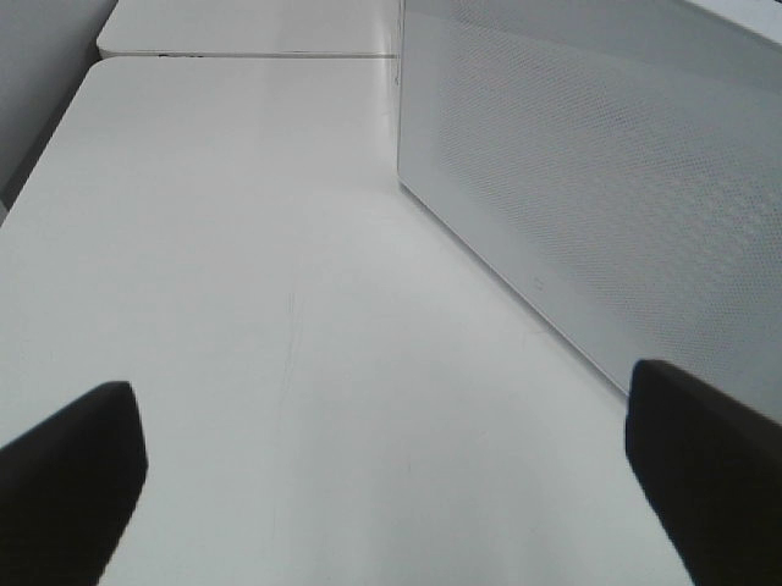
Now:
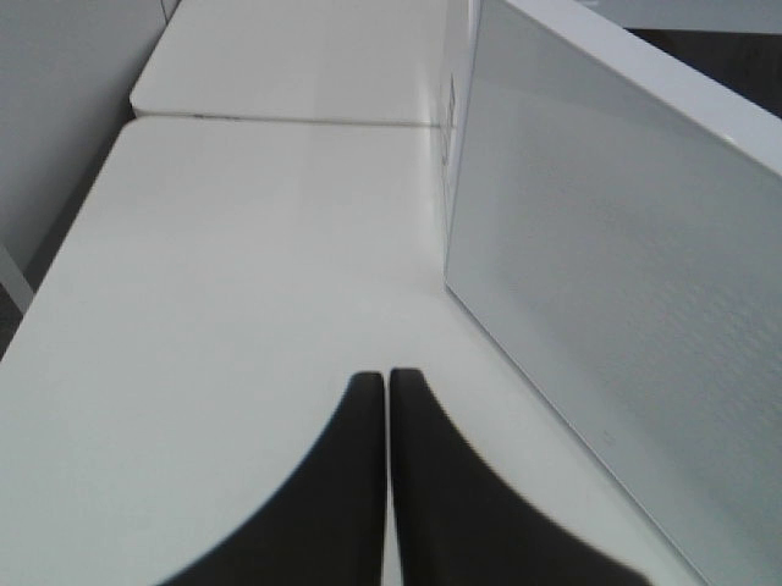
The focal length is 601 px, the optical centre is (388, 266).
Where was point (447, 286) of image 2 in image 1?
[401, 183]
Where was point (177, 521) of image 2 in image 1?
[154, 376]
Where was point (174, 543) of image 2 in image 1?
[151, 393]
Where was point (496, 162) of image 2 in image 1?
[431, 42]
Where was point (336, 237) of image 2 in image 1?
[297, 150]
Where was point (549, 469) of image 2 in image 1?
[490, 322]
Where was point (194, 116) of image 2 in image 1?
[159, 54]
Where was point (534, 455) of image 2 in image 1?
[477, 313]
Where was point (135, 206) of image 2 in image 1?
[104, 130]
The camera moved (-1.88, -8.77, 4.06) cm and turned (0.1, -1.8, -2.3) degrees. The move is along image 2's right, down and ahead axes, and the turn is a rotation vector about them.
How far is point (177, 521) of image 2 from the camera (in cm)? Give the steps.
Same point in image 1: (154, 376)
Lens distortion: small
With the camera's turn undone = (154, 376) rotated by (-0.1, 1.8, 2.3) degrees = (171, 367)
Parallax in y = 367 − 521 = -154 px
Pixels from centre = 367 − 266 = 101 px
Depth = (focal length × move down − pixels from centre × move ahead) ÷ parallax = (601 × (-8.77) − 101 × 4.06) ÷ (-154) = (-5270.77 − 410.06) ÷ (-154) = -5680.83 ÷ (-154) = 36.9 cm
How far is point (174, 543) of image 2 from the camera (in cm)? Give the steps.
Same point in image 1: (151, 393)
Lens distortion: small
With the camera's turn undone = (151, 393) rotated by (-0.1, 1.8, 2.3) degrees = (168, 383)
Parallax in y = 383 − 543 = -160 px
Pixels from centre = 383 − 266 = 117 px
Depth = (focal length × move down − pixels from centre × move ahead) ÷ parallax = (601 × (-8.77) − 117 × 4.06) ÷ (-160) = (-5270.77 − 475.02) ÷ (-160) = -5745.79 ÷ (-160) = 35.9 cm
